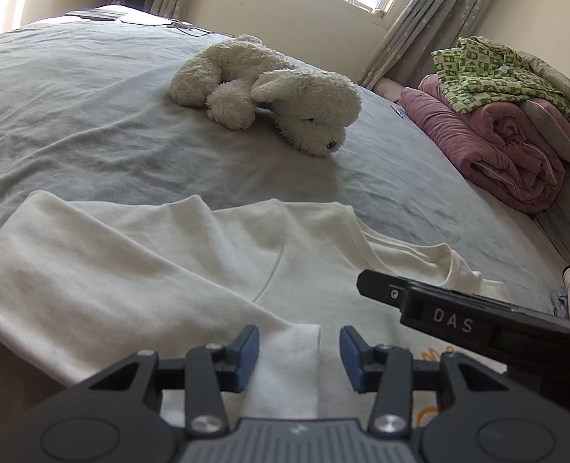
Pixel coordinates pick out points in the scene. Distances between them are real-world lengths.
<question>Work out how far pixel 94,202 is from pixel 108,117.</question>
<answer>Approximately 15.4 cm</answer>
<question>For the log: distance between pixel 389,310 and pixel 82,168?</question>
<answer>Approximately 28.1 cm</answer>
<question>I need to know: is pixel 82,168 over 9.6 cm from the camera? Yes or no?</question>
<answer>Yes</answer>
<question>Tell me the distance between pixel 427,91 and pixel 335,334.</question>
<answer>Approximately 123.4 cm</answer>
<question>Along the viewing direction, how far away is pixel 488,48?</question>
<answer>Approximately 84.2 cm</answer>
